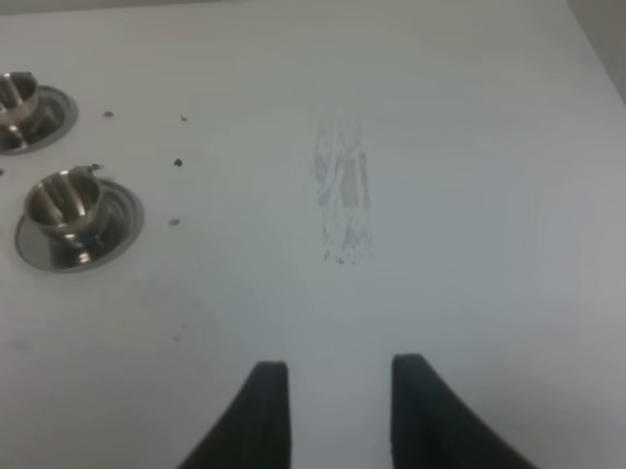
What depth does the camera see the surface at (340, 156) at?

~53.0 centimetres

depth from camera for the surface at (532, 21)

~64.9 centimetres

How far does the camera sit from the surface at (244, 235)?

~47.7 centimetres

